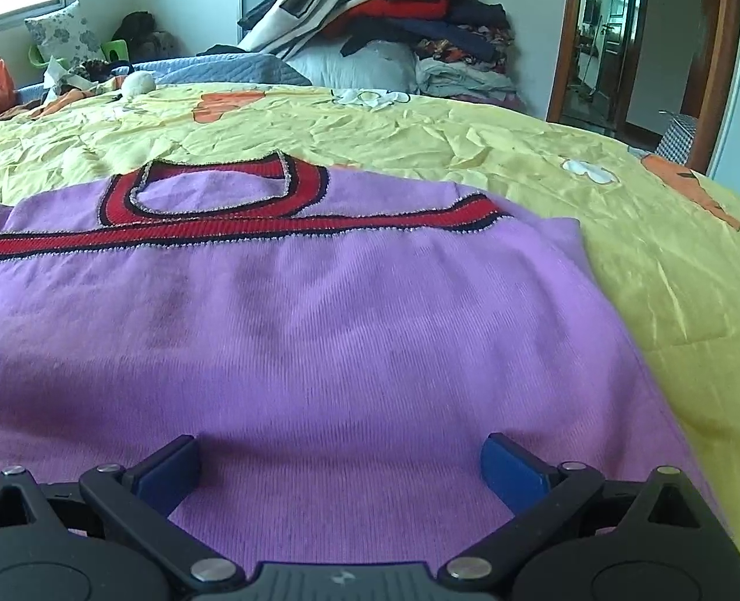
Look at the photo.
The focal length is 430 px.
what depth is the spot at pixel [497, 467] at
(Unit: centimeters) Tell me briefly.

The depth of the spot at pixel [497, 467] is 12.2 centimeters.

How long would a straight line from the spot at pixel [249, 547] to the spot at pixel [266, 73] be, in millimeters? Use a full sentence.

The segment joining the spot at pixel [249, 547] and the spot at pixel [266, 73] has a length of 933 millimeters.

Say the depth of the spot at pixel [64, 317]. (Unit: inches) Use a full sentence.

The spot at pixel [64, 317] is at a depth of 6.8 inches.

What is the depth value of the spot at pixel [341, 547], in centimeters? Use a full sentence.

In camera coordinates, the spot at pixel [341, 547] has a depth of 11.7 centimeters.

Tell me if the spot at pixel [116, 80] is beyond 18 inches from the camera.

yes

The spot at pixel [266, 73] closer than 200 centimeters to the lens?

yes

